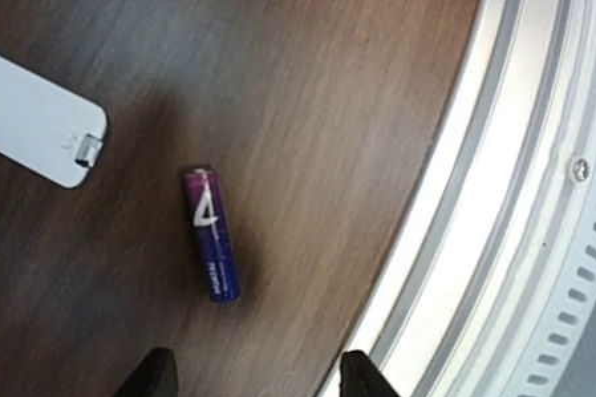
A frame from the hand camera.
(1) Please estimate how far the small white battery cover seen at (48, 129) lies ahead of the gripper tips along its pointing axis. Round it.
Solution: 5 cm
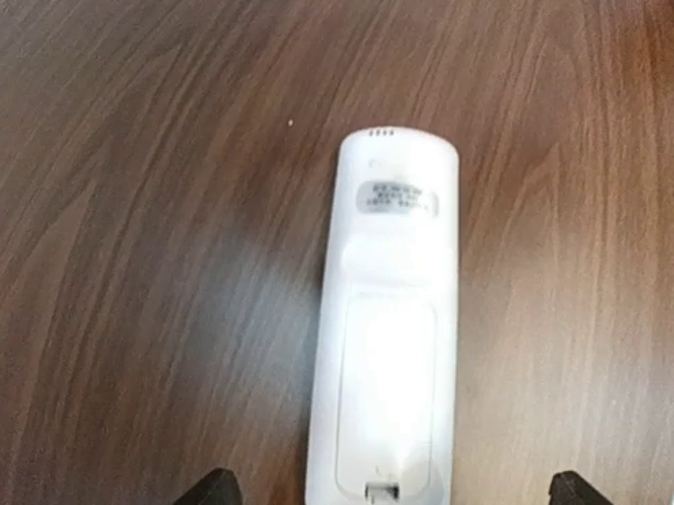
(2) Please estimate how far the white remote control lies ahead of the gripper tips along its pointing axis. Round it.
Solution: 4 cm
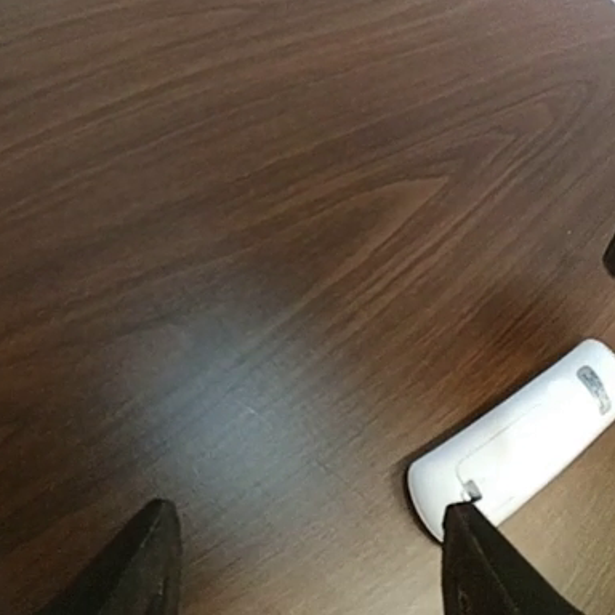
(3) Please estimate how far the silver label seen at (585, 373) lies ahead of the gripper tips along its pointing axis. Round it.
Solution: 13 cm
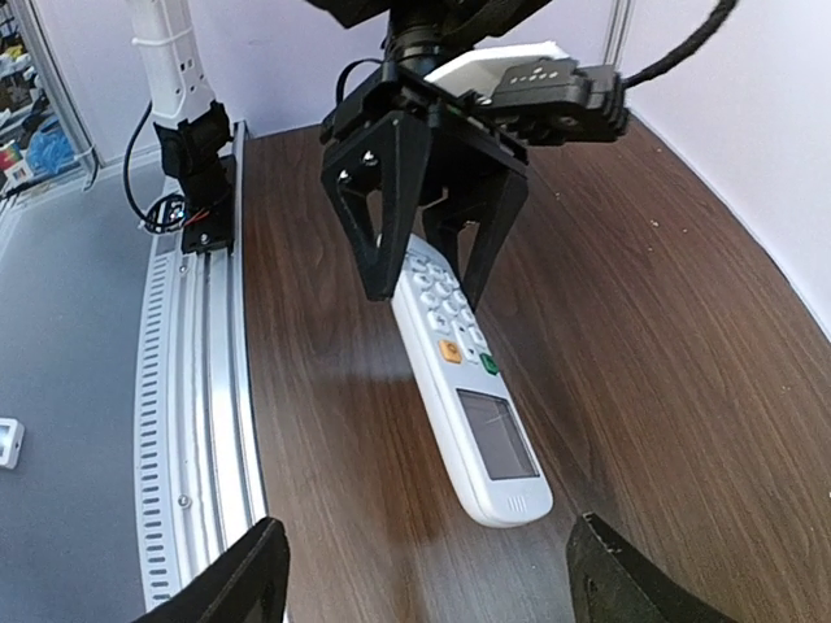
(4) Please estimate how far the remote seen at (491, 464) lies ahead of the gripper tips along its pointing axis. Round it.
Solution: 5 cm
